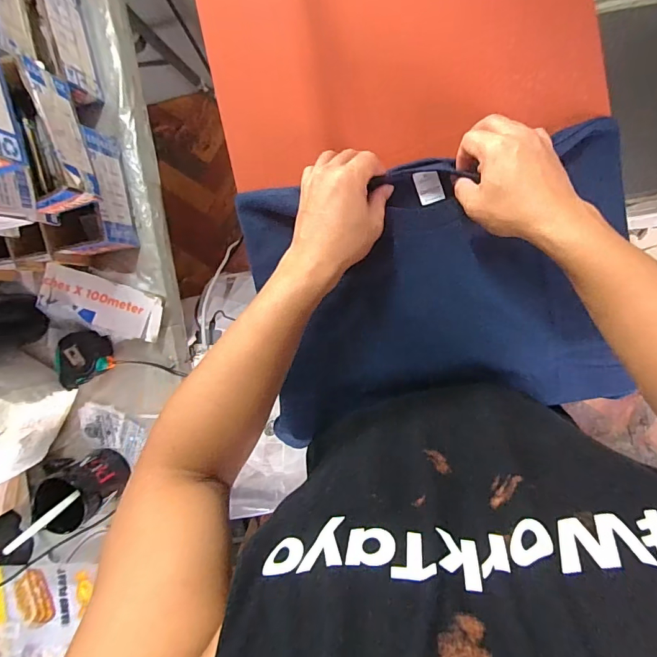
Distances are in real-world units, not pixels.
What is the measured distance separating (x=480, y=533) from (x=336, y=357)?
0.924ft

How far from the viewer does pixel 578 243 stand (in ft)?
1.026

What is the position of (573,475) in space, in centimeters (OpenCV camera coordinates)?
(15.0, 8.9, 25.0)

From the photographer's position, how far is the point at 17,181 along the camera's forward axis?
18.36 inches

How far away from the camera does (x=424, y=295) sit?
455 millimetres

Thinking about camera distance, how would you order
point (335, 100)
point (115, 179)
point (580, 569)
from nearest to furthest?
1. point (580, 569)
2. point (335, 100)
3. point (115, 179)

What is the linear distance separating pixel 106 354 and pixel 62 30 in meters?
0.443

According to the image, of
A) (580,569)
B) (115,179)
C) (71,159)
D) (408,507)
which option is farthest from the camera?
(115,179)

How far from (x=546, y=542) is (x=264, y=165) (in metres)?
0.414

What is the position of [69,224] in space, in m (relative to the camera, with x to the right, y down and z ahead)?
(-0.368, -0.150, 0.627)

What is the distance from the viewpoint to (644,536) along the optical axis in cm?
19.6

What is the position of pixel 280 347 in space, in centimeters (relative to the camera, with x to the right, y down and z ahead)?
(-4.0, 1.6, 36.6)

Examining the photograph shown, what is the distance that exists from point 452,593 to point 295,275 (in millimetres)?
252

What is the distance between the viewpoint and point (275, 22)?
0.432 metres

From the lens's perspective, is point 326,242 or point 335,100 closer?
point 326,242

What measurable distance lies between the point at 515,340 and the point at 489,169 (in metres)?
0.190

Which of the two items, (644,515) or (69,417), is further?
(69,417)

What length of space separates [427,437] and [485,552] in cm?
11.5

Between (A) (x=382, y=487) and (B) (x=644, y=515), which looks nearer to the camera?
(B) (x=644, y=515)

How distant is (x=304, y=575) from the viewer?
224 millimetres

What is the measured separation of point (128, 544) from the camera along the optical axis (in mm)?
290

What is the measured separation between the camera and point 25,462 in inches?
26.15

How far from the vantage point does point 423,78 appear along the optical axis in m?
0.435
